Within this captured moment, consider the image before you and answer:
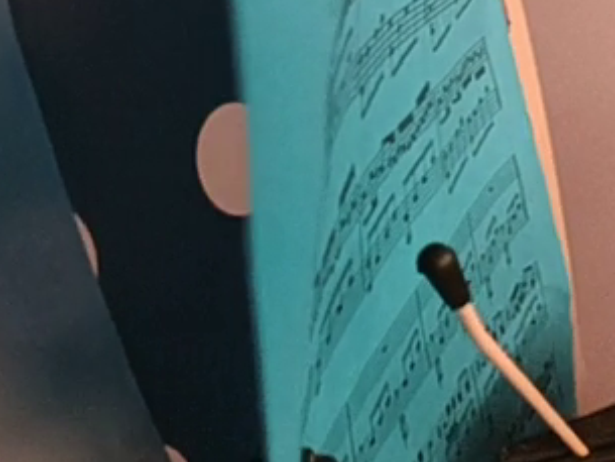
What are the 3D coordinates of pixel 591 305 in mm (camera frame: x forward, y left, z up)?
(751, -328, -93)

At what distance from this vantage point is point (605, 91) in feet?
2.080

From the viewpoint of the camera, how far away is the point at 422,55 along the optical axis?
15.8 cm

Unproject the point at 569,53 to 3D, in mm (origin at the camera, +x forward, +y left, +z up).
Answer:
(635, -263, 171)

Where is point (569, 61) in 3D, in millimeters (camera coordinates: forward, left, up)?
(640, -264, 164)

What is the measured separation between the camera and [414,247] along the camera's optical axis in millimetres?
161

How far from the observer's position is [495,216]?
19.8cm

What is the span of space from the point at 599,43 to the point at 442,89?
0.533 meters

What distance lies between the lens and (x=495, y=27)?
195 millimetres

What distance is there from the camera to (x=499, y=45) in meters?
0.198

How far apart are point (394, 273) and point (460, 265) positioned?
0.106 feet

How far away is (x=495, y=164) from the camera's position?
0.198 m

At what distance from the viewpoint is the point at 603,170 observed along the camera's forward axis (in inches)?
26.48

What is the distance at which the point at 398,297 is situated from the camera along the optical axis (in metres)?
0.155
